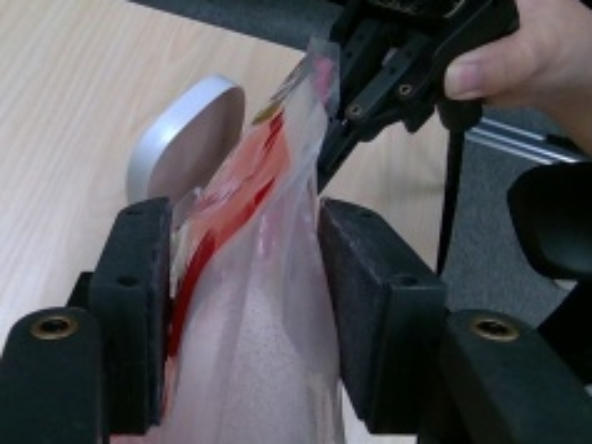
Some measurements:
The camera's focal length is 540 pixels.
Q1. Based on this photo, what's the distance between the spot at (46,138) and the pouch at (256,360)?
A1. 381 mm

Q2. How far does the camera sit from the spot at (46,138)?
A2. 408 mm

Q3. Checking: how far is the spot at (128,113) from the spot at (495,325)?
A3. 408 mm

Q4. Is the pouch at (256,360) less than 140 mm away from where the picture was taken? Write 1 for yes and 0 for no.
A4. 1

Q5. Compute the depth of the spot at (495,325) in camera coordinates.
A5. 80 mm

